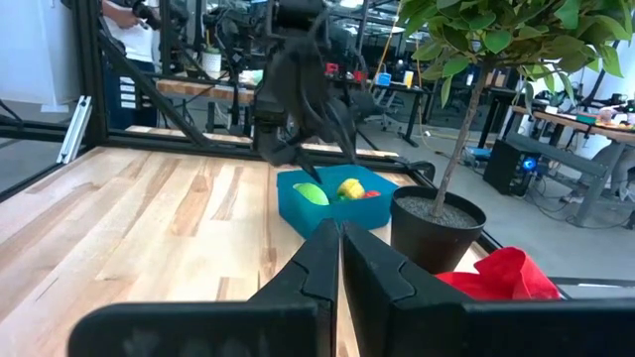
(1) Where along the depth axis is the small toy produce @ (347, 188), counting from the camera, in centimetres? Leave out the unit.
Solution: 53.6
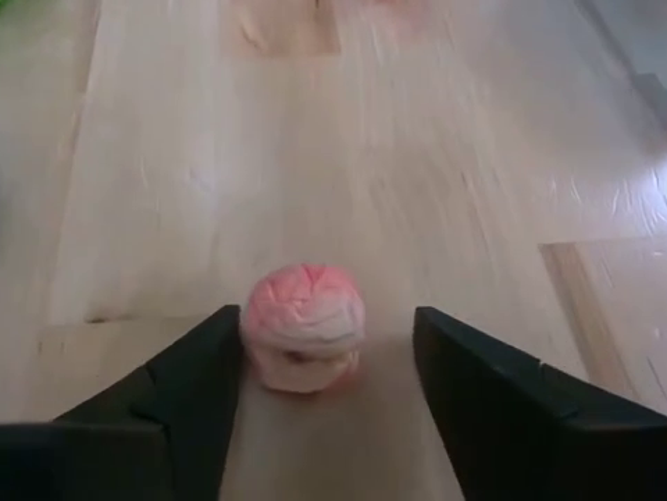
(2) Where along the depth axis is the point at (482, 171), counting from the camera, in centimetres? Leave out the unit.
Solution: 14.2
